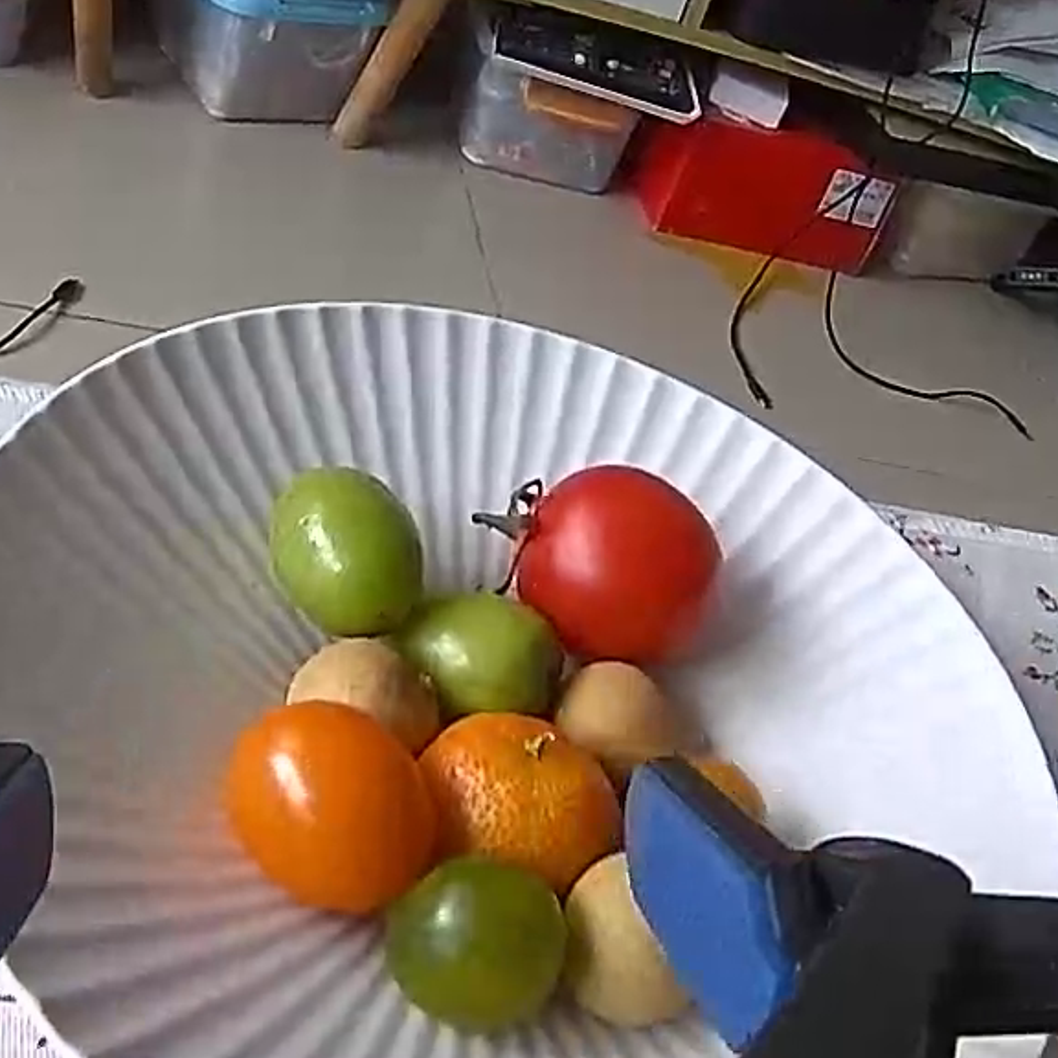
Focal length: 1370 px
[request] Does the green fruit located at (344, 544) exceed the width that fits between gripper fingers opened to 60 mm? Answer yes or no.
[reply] no
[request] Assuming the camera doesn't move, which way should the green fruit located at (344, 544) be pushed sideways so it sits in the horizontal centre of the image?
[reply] right
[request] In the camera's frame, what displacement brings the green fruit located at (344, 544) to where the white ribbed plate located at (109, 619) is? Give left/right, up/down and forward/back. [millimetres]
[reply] 40 left, 12 down, 12 back
